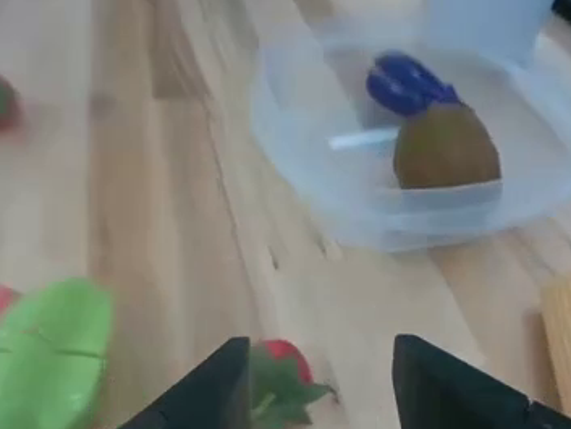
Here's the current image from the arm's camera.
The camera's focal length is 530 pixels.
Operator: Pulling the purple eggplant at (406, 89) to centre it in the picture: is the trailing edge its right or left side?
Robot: right
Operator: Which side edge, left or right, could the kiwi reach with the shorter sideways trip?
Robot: right
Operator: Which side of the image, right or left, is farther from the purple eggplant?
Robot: left
